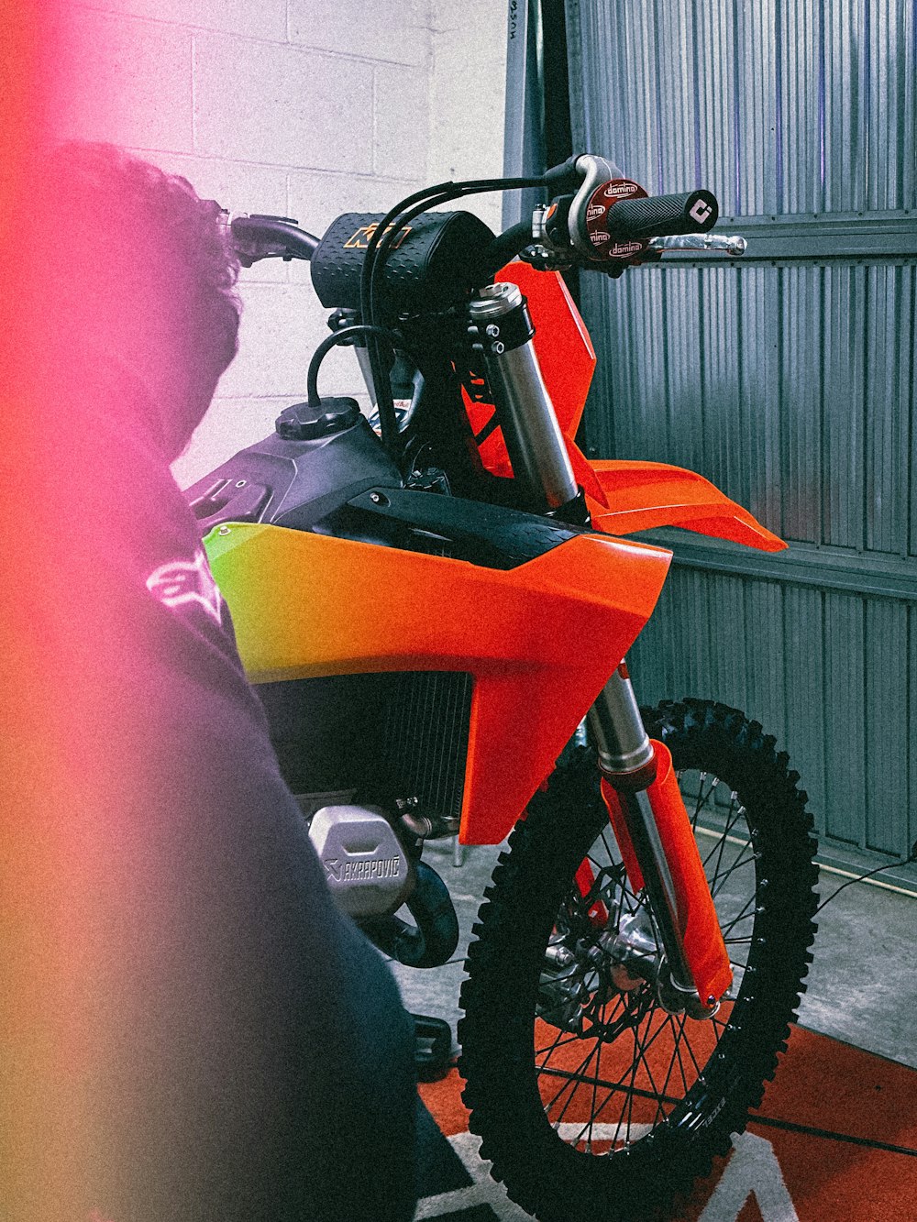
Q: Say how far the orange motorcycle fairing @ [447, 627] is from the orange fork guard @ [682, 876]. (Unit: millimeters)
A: 548 mm
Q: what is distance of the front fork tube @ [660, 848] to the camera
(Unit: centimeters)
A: 239.1 cm
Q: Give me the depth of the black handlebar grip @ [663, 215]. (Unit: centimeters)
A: 191.6 cm
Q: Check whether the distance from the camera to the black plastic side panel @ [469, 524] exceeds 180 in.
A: No
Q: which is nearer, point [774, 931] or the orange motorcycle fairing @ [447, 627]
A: The orange motorcycle fairing @ [447, 627]
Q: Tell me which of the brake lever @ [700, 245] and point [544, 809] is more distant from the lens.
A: Point [544, 809]
